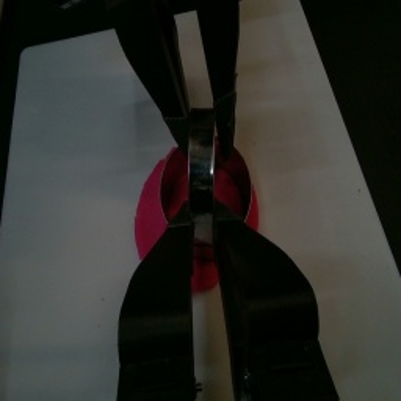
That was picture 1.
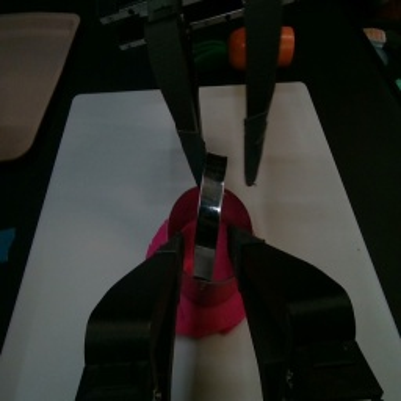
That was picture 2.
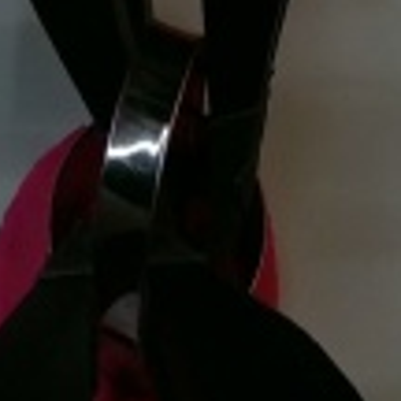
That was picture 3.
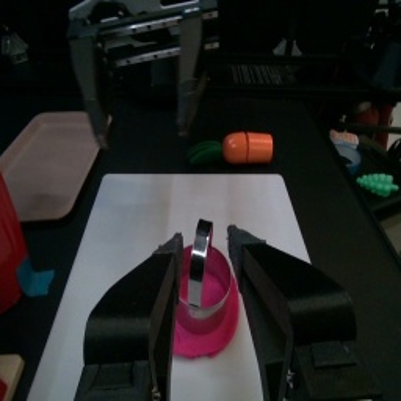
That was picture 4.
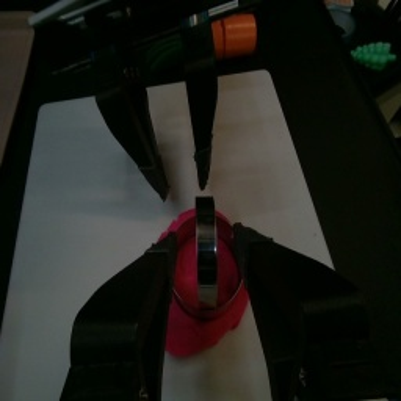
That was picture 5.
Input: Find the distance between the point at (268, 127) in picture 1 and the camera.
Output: 16.9 centimeters.
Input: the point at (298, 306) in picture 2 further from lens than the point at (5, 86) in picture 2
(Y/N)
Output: N.
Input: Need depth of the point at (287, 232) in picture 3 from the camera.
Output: 18.1 centimeters.
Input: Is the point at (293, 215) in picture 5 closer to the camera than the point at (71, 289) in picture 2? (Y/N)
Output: N.
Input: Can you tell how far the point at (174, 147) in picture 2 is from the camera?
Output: 26.6 centimeters.
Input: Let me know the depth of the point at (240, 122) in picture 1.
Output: 17.0 centimeters.
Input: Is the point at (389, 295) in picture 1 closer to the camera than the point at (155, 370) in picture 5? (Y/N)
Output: N.
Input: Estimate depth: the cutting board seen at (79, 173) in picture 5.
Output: 25.2 centimeters.
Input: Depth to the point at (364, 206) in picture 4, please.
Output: 34.6 centimeters.
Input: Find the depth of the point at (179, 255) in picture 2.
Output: 12.2 centimeters.
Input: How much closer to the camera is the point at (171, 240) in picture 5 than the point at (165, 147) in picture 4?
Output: 31.3 centimeters.
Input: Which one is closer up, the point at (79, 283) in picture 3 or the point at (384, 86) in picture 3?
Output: The point at (79, 283) in picture 3.
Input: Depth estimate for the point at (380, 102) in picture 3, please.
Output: 19.6 centimeters.
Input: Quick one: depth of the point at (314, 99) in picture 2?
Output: 29.5 centimeters.
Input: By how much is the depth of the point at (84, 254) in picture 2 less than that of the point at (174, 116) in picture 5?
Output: 6.1 centimeters.
